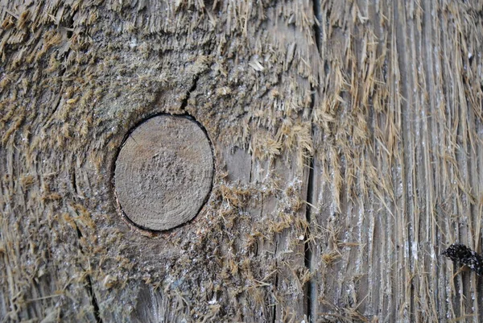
Operator: For my lab report, what is the width of the round wood knot?
A. 0.225m
B. 0.027m
C. 0.111m
D. 0.055m
Robot: B
Operator: depth from camera for the round wood knot
A. 0.182m
B. 0.086m
Robot: A
